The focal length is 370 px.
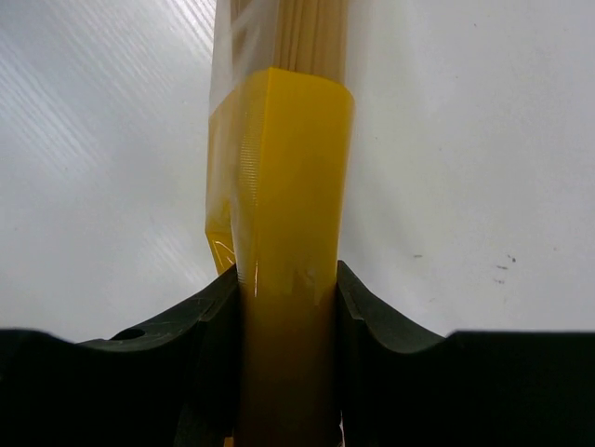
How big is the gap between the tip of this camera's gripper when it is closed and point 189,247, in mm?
139

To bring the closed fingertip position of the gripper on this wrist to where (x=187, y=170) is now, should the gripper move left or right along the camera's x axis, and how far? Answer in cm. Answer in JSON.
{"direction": "left", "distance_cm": 7.4}

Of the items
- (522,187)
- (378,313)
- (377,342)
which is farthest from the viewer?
(522,187)

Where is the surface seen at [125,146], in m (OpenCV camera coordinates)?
(-0.117, -0.048, 0.234)

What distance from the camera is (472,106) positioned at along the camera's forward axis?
0.26 metres

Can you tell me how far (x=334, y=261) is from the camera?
0.371 feet

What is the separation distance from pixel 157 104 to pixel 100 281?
0.442ft

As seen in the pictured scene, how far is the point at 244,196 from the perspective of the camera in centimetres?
11.4

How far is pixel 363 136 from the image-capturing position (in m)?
0.26

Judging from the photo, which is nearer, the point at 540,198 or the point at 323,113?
the point at 323,113

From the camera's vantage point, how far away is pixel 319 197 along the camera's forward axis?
11.1 cm

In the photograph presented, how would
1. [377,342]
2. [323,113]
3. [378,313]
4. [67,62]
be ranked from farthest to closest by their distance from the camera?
1. [67,62]
2. [323,113]
3. [378,313]
4. [377,342]

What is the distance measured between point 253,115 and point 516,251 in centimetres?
28.5

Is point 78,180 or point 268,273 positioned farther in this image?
point 78,180

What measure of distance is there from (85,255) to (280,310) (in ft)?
0.69

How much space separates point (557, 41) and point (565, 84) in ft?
0.10

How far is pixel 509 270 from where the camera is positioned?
315 mm

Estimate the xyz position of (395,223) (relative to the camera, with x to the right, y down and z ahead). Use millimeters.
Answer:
(69, 2, 282)

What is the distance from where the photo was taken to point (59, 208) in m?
0.24

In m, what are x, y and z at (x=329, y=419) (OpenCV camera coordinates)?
(0.007, 0.059, 0.107)

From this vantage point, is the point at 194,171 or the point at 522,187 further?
the point at 522,187

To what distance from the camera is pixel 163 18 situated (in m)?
0.21

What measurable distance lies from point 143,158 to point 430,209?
0.21 m

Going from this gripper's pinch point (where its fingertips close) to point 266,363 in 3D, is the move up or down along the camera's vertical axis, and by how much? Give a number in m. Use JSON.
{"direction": "down", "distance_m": 0.021}

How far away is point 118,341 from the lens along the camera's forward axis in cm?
6.7

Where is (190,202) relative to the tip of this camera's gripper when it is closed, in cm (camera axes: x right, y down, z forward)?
(-7.5, -3.2, 10.4)

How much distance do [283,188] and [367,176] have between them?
167mm
